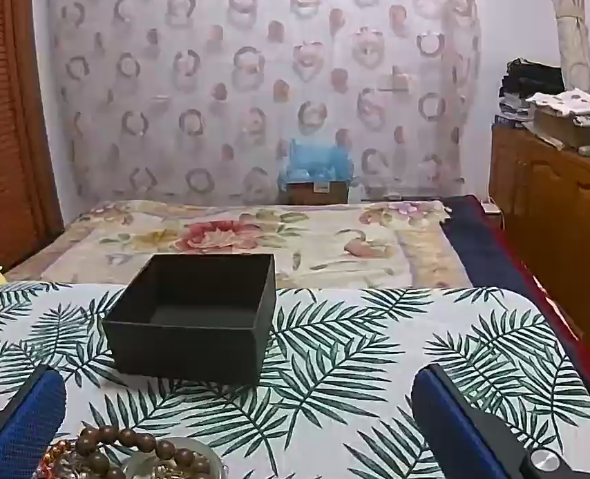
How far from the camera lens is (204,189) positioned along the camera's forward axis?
2.269 m

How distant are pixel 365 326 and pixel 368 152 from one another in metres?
1.894

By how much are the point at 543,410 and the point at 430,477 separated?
117mm

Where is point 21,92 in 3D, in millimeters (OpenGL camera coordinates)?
(-907, 514, -1160)

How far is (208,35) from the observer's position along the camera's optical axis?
1.970 m

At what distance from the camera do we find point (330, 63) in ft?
6.685

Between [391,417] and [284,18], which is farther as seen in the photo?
[284,18]

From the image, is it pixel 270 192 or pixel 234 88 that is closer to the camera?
pixel 234 88

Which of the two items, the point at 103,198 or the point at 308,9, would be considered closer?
the point at 308,9

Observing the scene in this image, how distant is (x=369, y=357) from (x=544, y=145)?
1.706m

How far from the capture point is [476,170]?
220.0 centimetres

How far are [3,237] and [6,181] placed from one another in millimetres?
185

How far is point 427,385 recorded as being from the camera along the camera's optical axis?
10.4 centimetres

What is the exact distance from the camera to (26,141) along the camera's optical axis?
122.5 centimetres

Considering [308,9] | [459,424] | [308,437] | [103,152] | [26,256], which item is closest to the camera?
[459,424]

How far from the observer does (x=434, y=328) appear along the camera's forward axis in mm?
387

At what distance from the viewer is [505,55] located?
194.6cm

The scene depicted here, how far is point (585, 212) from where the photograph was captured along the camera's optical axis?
1323mm

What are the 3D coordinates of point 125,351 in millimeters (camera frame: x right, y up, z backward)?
(-139, -94, -325)

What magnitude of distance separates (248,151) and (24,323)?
1882 millimetres

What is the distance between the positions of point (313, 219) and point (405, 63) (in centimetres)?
111.3

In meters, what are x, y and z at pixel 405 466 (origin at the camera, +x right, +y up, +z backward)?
(0.077, -0.148, -0.247)

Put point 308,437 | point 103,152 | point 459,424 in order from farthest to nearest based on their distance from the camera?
point 103,152
point 308,437
point 459,424
